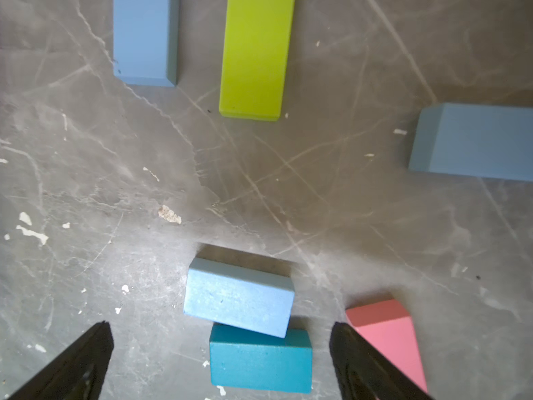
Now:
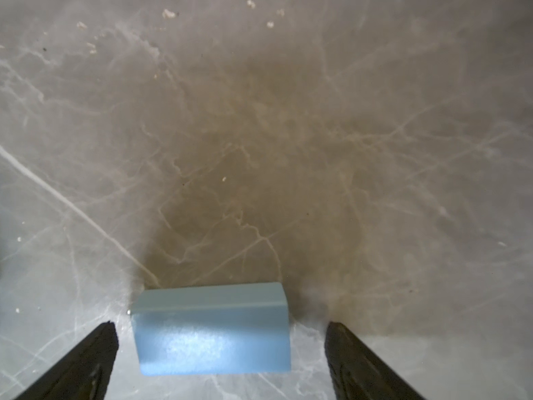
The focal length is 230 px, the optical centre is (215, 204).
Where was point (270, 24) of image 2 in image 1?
out of view
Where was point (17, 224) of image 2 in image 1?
[322, 28]
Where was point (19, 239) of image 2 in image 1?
[318, 44]
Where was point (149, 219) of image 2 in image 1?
[452, 40]
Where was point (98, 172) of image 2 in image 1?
out of view
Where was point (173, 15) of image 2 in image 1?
out of view
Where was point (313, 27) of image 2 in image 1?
out of view
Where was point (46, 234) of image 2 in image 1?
[346, 42]
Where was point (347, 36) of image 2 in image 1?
out of view
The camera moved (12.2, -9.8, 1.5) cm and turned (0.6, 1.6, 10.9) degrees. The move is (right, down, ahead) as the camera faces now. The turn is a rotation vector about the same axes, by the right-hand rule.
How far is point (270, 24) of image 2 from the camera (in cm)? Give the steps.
Match in image 1: out of view, so can't triangulate
Depth ~ 8.1 cm
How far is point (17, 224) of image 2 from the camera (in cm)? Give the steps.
Match in image 1: (322, 28)
Lens distortion: small, but non-square pixels can throw off triangulation
Depth ~ 10.2 cm
